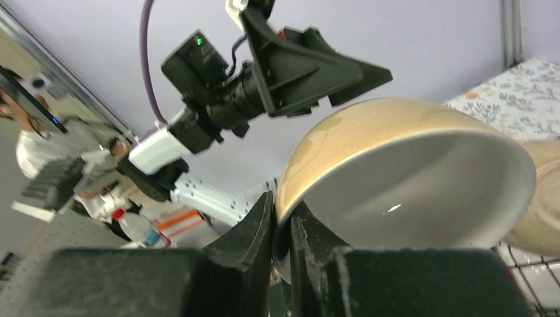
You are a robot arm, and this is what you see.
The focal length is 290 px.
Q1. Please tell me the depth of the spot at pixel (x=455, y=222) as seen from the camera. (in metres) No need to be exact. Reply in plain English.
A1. The spot at pixel (x=455, y=222) is at a depth of 0.16 meters.

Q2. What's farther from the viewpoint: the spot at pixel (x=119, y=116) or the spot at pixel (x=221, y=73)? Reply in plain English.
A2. Comparing the spot at pixel (x=119, y=116) with the spot at pixel (x=221, y=73), the object at greater depth is the spot at pixel (x=119, y=116).

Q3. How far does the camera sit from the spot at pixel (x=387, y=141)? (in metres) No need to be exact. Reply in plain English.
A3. The z-distance from the camera to the spot at pixel (x=387, y=141) is 0.09 meters.

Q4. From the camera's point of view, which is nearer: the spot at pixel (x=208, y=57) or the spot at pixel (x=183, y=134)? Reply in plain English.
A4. The spot at pixel (x=208, y=57) and the spot at pixel (x=183, y=134) differ in depth, and the closer of them is the spot at pixel (x=208, y=57).

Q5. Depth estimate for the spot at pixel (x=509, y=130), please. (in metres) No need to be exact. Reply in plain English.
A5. The spot at pixel (x=509, y=130) has a depth from the camera of 0.63 meters.

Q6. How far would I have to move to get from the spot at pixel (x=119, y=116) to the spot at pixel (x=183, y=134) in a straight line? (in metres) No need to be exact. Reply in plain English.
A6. From the spot at pixel (x=119, y=116) to the spot at pixel (x=183, y=134) it is 0.44 meters.

